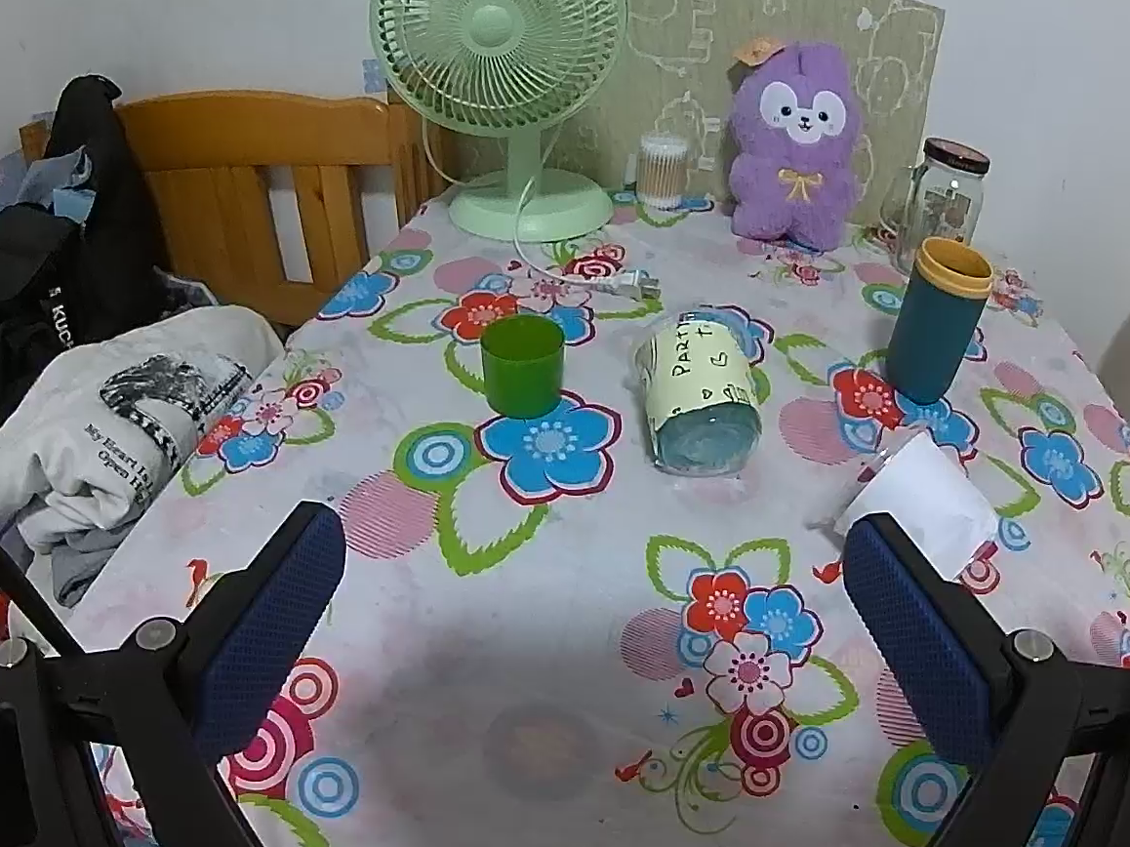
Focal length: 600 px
(1) Which direction, right or left in the image, do you nudge the purple plush toy @ (x=797, y=111) to move it farther from the green cup @ (x=521, y=348)?
Solution: Right.
(2) If the robot pushed the purple plush toy @ (x=797, y=111) sideways toward the green cup @ (x=521, y=348), would it push to the right or left, as seen by the camera?
Solution: Left.
(3) If the picture were flipped upside down, would the green fan @ (x=499, y=5) be above the green cup @ (x=521, y=348)?
Solution: No.
(4) Is the arm less likely to bump nearby things while moving the purple plush toy @ (x=797, y=111) than while moving the green cup @ (x=521, y=348)?
Solution: No.
(5) Which would take more wrapping paper to cover completely, the purple plush toy @ (x=797, y=111) or the green cup @ (x=521, y=348)?
Solution: The purple plush toy.
(6) A rope from the camera is just long enough to reach the green cup @ (x=521, y=348). Would it reach the purple plush toy @ (x=797, y=111) too?
Solution: No.
